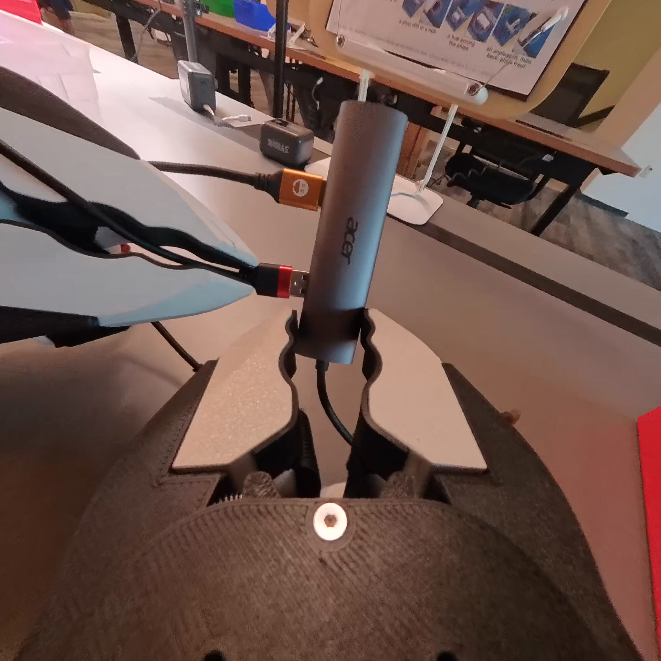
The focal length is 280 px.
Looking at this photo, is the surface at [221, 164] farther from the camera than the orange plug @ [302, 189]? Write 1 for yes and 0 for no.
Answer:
1
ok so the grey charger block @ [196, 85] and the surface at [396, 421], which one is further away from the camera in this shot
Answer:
It's the grey charger block @ [196, 85].
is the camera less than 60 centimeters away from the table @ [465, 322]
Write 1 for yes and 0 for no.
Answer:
1
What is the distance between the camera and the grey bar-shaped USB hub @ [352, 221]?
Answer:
Close to 11.8 centimeters.
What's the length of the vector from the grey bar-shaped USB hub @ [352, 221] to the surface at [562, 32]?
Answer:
Approximately 38.9 centimeters.
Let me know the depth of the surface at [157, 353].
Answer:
Estimated at 20.2 centimeters.
